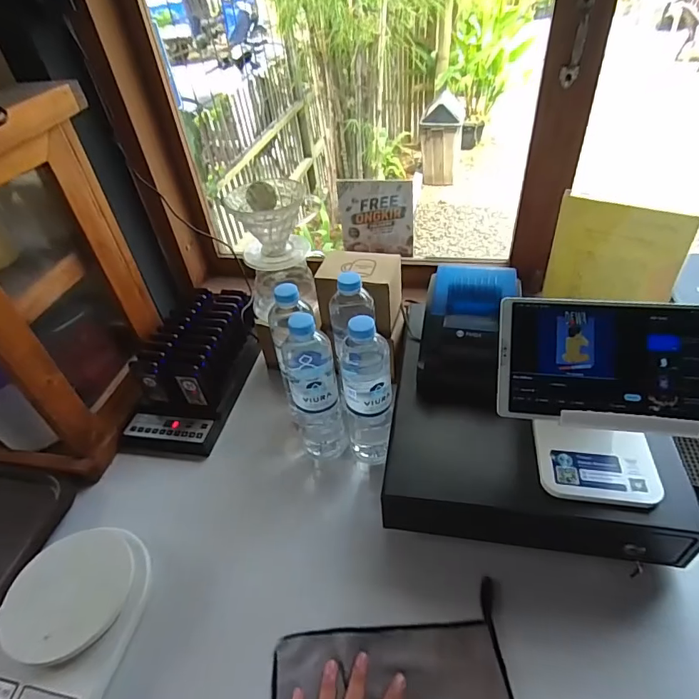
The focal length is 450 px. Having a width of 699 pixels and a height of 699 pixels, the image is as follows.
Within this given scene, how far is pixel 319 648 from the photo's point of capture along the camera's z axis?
472mm

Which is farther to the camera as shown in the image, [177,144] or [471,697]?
[177,144]

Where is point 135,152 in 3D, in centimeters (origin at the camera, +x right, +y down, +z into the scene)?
(-35.6, -32.6, 75.2)

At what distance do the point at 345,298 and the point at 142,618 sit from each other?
445 millimetres

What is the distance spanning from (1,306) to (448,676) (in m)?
0.63

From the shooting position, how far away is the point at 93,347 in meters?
0.71

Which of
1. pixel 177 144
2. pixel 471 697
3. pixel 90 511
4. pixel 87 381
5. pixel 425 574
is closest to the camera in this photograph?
pixel 471 697

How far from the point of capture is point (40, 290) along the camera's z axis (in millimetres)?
582

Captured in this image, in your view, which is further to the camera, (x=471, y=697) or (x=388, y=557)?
(x=388, y=557)

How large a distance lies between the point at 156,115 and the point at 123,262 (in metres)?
0.26

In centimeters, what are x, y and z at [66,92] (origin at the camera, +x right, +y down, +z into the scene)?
(-35.8, -32.5, 57.3)

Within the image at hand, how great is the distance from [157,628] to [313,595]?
0.572 ft

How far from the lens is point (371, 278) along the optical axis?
0.65 metres

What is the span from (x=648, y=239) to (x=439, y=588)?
47.6cm

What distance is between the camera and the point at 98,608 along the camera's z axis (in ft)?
1.64

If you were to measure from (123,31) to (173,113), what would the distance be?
0.423ft

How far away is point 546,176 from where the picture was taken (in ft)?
2.30

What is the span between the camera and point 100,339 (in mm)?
713

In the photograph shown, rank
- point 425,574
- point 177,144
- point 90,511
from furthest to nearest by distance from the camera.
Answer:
point 177,144
point 90,511
point 425,574

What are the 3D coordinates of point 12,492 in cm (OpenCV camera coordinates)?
(-55.5, 23.6, 74.7)

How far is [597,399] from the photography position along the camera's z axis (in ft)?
1.44

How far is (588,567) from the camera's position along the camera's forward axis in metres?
0.50

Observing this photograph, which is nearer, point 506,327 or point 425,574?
point 506,327
